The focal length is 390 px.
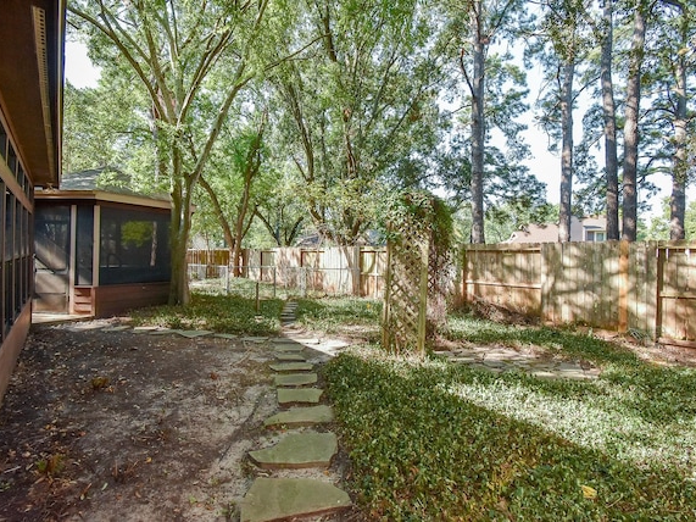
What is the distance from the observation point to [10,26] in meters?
2.28

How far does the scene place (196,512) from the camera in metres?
2.02

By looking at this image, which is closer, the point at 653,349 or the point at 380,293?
the point at 653,349

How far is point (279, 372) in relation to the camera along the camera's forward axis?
4.35 m

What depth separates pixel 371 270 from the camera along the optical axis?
11.8m

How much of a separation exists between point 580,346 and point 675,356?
1165mm

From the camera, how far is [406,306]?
16.7 feet

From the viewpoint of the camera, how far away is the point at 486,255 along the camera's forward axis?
328 inches

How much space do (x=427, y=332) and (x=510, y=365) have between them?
1.33 metres

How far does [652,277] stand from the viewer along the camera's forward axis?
5.78 metres

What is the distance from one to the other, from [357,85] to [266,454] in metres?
11.6

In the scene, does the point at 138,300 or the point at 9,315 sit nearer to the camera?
the point at 9,315

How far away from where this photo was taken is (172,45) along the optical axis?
25.5 ft

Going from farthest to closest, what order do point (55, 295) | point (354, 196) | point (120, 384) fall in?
point (354, 196), point (55, 295), point (120, 384)

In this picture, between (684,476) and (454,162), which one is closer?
(684,476)

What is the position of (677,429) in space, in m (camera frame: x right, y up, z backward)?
(2.45, -1.25, -2.89)

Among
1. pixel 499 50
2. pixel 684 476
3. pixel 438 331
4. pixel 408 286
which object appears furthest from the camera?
pixel 499 50

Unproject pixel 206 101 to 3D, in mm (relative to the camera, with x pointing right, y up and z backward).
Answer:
(-4484, 5047, -12312)

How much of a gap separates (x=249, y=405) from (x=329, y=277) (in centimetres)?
980

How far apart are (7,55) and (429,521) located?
383 cm

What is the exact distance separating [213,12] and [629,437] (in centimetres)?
894

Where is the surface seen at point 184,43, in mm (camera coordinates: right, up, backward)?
(-3223, 4296, -7662)

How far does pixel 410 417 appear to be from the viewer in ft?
9.63
